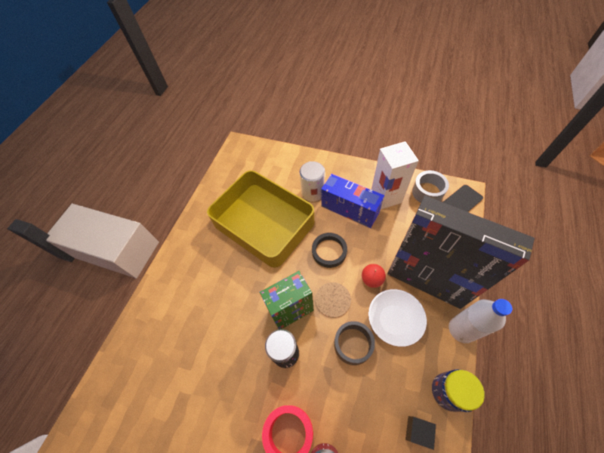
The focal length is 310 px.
distance camera to the point at x=441, y=383 = 26 inches
distance camera to the box at x=288, y=300 = 27 inches
distance camera to the coaster at x=333, y=300 = 32 inches
distance camera to the point at x=245, y=85 = 97 inches
distance camera to the point at x=483, y=343 = 56 inches
distance camera to the point at x=528, y=249 = 21 inches
